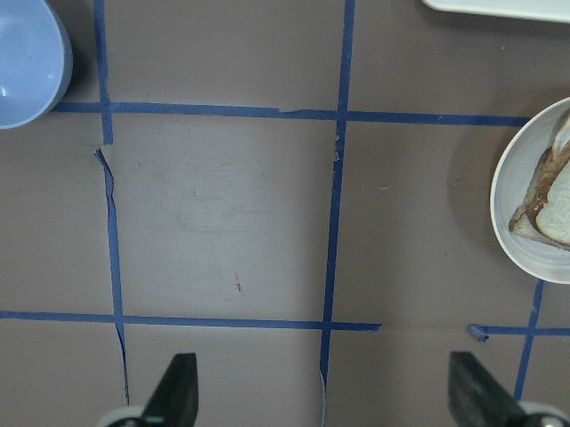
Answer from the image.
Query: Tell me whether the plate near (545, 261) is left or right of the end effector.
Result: Right.
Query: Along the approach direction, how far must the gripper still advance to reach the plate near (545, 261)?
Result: Roughly 291 mm.
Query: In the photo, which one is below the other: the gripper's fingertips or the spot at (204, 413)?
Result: The spot at (204, 413).
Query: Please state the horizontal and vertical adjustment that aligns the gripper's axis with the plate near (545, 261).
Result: 267 mm right, 27 mm down.
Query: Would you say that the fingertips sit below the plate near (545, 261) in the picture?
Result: Yes.
